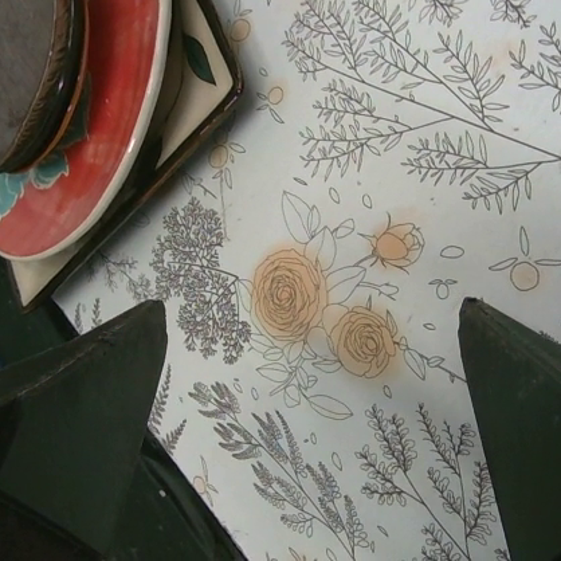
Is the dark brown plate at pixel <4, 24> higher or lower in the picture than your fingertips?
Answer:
The dark brown plate at pixel <4, 24> is higher in the picture.
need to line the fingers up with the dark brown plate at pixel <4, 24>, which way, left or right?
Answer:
Looks like left.
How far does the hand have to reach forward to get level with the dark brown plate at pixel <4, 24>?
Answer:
Looks like 0.196 m.
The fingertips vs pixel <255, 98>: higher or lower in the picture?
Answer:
In the picture, the fingertips appear lower than pixel <255, 98>.
